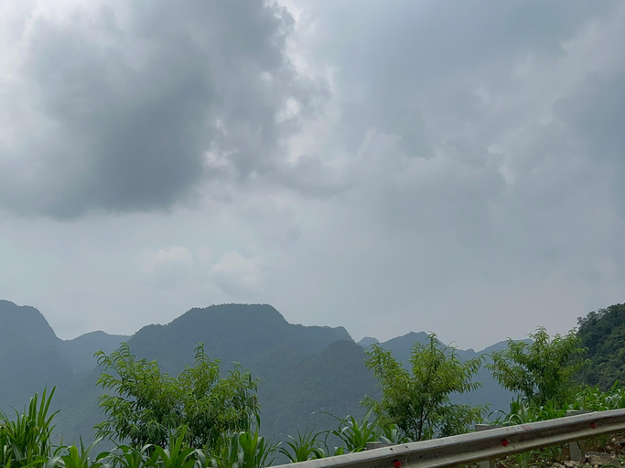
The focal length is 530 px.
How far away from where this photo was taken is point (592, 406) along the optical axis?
754 centimetres

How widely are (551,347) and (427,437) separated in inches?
246

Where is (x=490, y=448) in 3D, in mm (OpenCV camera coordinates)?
(1500, 1805, 4444)

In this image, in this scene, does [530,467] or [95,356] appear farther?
[95,356]

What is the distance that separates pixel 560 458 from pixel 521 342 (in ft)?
33.6

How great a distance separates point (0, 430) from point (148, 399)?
5715mm

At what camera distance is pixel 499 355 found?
48.6 feet

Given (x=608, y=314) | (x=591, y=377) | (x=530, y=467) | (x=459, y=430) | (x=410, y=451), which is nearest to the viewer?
(x=410, y=451)

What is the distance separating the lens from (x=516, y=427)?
4.71 metres

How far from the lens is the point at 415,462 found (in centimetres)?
384

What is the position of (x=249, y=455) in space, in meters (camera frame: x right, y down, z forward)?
(-0.46, 1.63, 3.88)

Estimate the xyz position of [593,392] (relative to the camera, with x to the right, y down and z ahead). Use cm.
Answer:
(453, 256, 854)

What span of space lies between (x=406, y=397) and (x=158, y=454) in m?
8.22

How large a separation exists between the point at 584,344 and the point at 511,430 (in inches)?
2558

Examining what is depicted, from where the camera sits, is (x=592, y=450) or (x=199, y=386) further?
(x=199, y=386)

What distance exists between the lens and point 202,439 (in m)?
8.92

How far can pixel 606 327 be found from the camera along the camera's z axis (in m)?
61.7

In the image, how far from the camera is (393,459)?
368cm

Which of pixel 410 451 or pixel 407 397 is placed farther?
pixel 407 397

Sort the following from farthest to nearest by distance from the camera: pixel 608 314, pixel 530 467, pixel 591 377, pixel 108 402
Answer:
1. pixel 608 314
2. pixel 591 377
3. pixel 108 402
4. pixel 530 467

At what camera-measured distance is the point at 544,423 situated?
501 cm

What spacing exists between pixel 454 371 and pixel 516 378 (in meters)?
4.71

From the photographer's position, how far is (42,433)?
391 cm
